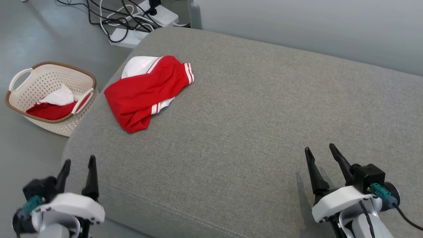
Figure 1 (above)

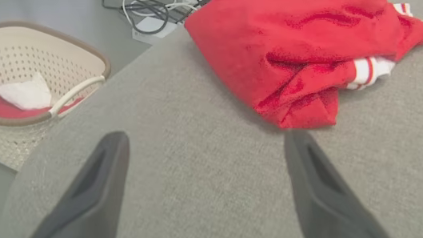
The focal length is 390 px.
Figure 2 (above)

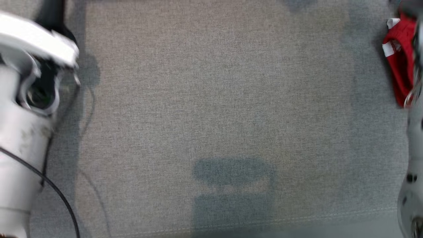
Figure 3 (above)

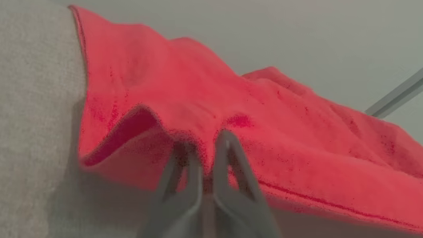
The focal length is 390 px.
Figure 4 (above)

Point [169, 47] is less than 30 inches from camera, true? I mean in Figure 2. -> Yes
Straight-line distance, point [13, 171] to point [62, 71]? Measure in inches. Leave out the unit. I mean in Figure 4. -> 2.7
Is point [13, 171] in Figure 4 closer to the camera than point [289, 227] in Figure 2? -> Yes
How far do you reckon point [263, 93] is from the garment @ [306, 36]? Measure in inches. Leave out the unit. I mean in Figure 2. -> 2.0
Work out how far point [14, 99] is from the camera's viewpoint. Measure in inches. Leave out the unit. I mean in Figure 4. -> 7.2
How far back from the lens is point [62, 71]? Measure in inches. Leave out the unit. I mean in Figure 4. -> 8.3
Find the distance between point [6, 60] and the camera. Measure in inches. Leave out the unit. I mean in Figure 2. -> 30.9
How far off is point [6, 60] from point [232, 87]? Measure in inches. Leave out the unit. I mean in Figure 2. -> 26.3
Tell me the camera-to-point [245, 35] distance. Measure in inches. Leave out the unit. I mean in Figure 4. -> 21.2
